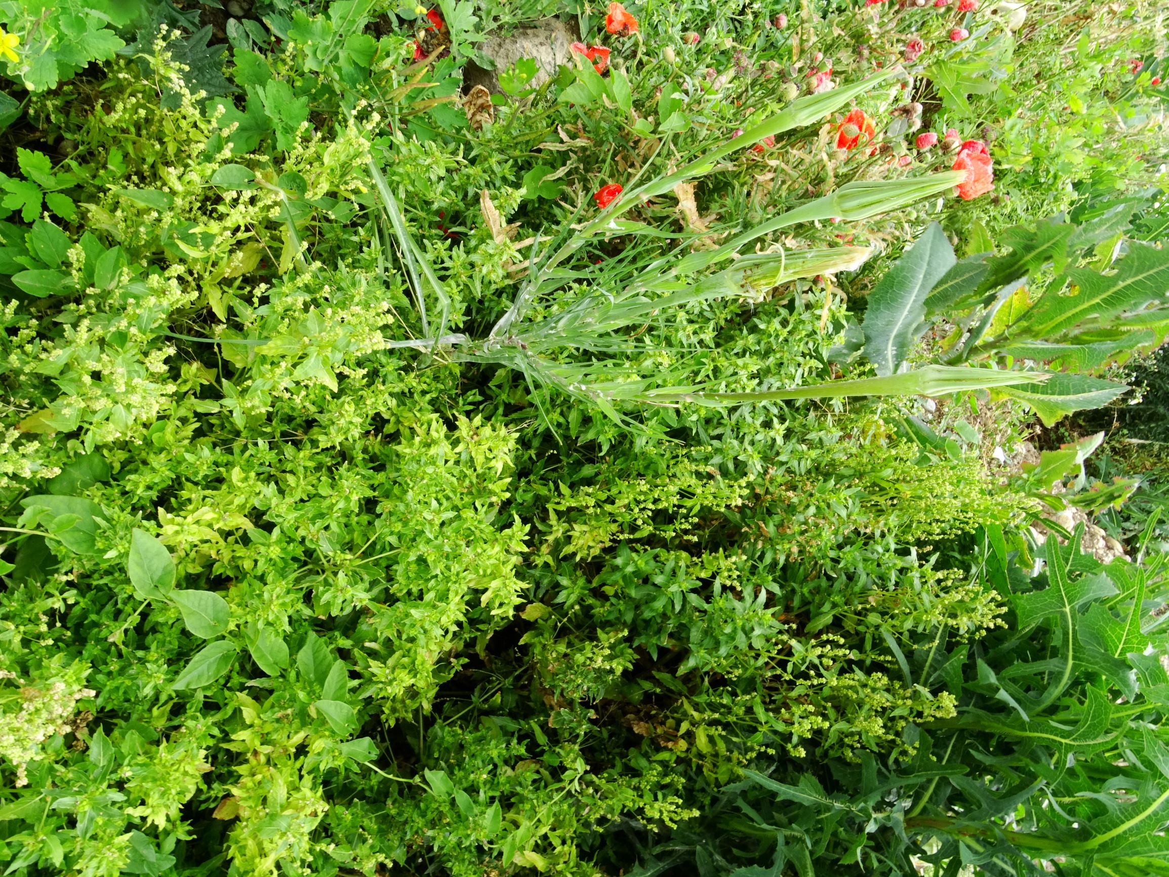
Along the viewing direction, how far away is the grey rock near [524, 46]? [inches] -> 27 inches, roughly.
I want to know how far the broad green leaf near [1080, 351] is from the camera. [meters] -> 0.53 meters.
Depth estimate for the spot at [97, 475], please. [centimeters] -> I'd say 43 centimeters.
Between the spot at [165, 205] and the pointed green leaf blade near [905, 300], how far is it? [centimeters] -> It comes to 44 centimeters.
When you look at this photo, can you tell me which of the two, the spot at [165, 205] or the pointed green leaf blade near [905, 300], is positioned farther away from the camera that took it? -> The pointed green leaf blade near [905, 300] is deeper.
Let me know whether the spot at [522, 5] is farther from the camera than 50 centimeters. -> Yes
